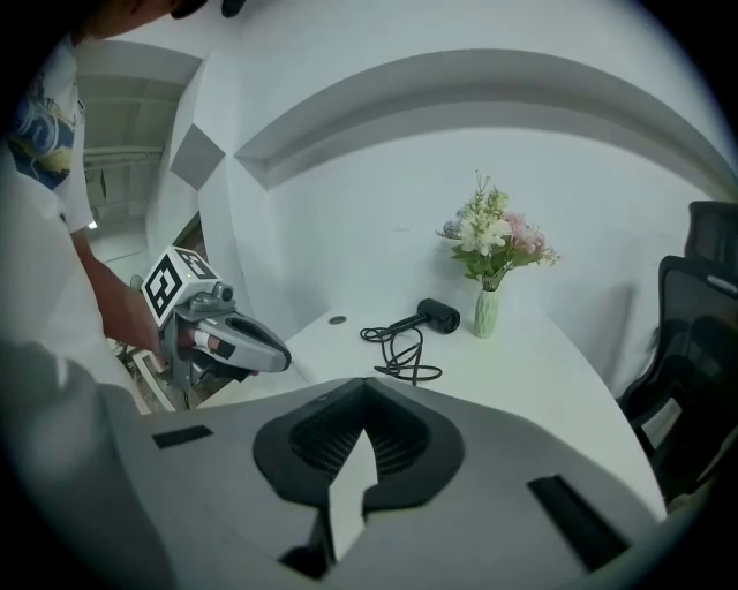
Operator: Could you estimate how far the dryer at [437, 315] is from the camera in m? Return JSON.
Robot: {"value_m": 0.45}
Operator: Judging from the image, how far is pixel [457, 164] from the dryer at [437, 315] in m? Return JSON.
Robot: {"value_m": 0.44}
Operator: Check if pixel [531, 267] is closer to camera than pixel [358, 278]. Return JSON.
Robot: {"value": true}
Operator: How far off is pixel [457, 164] from whoever took this picture in m? Return JSON.
Robot: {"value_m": 0.40}
Operator: What's the camera-distance offset of pixel [300, 322] beyond pixel [256, 353] in m? Return JSON.
Robot: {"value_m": 0.70}
Operator: Compute the depth of pixel [347, 142] in camera coordinates. In m, please. Return JSON.
Robot: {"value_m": 0.50}
Operator: How far is pixel [421, 273] from me, looking through this camera in m? Return JSON.
Robot: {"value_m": 0.55}
Operator: Estimate the true distance between pixel [531, 267] and pixel [358, 278]. In m, please. Return JSON.
Robot: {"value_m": 0.58}
